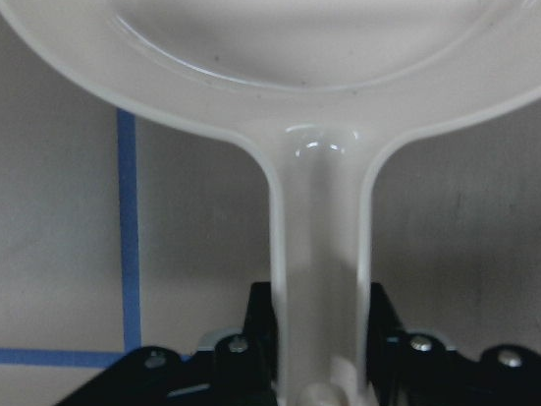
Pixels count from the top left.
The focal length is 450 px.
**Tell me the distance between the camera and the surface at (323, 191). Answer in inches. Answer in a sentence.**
The camera is separated from the surface at (323, 191) by 6 inches.

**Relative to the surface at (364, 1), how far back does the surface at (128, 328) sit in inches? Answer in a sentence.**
The distance from the camera to the surface at (128, 328) exceeds that to the surface at (364, 1) by 3 inches.

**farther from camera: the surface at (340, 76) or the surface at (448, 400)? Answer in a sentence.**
When the surface at (340, 76) and the surface at (448, 400) are compared by camera distance, the farther is the surface at (340, 76).

